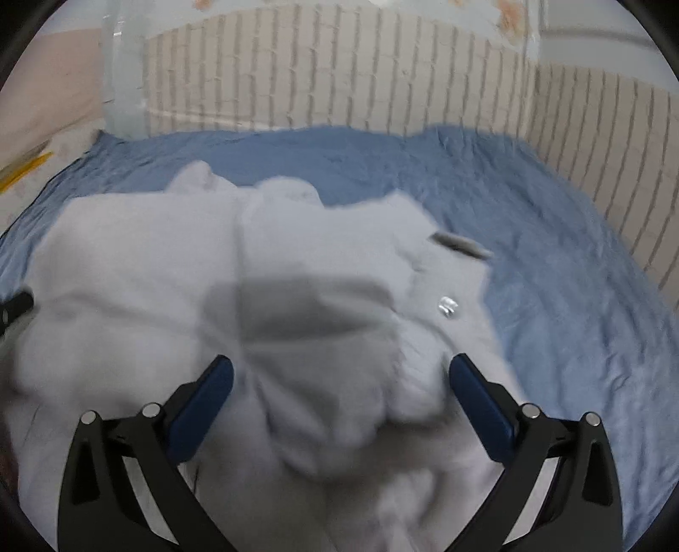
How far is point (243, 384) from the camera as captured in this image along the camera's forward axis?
0.361ft

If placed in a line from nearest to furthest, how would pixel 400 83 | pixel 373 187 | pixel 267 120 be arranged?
pixel 373 187 → pixel 400 83 → pixel 267 120

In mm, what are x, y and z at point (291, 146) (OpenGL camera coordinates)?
(-142, 407, -728)

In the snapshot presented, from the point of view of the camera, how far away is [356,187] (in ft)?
1.615

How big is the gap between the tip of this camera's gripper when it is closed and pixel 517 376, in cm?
18.3

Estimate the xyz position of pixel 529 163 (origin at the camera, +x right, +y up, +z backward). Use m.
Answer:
(0.682, 0.413, -0.685)

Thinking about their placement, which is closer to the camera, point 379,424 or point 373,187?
point 379,424

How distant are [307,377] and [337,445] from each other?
3.4 centimetres

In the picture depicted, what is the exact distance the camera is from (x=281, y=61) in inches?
31.43

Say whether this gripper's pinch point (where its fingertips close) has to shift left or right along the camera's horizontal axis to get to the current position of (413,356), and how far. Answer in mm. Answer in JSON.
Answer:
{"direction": "right", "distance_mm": 32}

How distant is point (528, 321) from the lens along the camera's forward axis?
24.3 cm

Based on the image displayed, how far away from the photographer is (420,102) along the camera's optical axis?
0.904 metres

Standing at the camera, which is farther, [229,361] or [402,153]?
[402,153]

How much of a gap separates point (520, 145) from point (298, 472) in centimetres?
124.7

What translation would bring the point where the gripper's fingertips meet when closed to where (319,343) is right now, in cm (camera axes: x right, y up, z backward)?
(-1.0, 0.8, 1.2)

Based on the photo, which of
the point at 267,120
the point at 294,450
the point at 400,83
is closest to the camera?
the point at 294,450

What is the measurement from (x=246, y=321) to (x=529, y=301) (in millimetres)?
324

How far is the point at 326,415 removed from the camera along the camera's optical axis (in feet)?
0.338

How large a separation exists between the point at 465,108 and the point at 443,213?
886 mm

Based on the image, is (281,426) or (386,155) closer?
(281,426)

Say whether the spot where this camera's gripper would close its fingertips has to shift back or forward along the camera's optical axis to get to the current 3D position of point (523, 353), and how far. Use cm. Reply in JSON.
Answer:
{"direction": "forward", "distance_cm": 8.0}

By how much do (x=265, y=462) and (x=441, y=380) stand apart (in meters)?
0.088

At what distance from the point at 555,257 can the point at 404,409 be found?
0.462 metres

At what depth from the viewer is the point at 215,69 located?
786 mm

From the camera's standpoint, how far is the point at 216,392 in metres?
0.088

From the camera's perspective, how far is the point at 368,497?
0.285ft

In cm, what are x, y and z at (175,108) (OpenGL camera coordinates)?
(-77.9, 82.4, -88.3)
